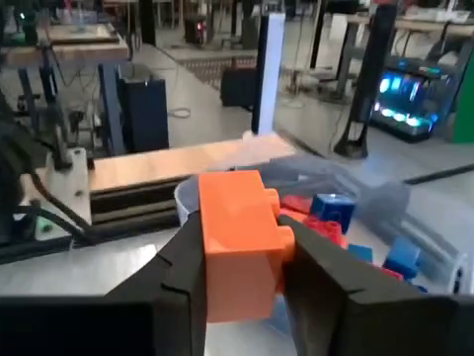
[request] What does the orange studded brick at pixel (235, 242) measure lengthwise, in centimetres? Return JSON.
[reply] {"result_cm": 4.5}
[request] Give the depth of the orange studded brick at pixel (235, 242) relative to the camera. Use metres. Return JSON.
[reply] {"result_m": 0.080}
